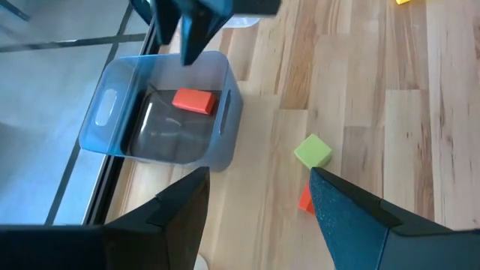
[request] left or right: which way does the light green cube at 312,152 go to reach the red block at 196,100?
[reply] Left.
[request] Tell me whether the red block at 196,100 needs to go down or up in the image to reach the light green cube at 312,152.
[reply] Down.
[request] If the gripper travels 110 mm the way it's pointing, do its fingertips stop short of the point level with the light green cube at 312,152?
[reply] Yes.
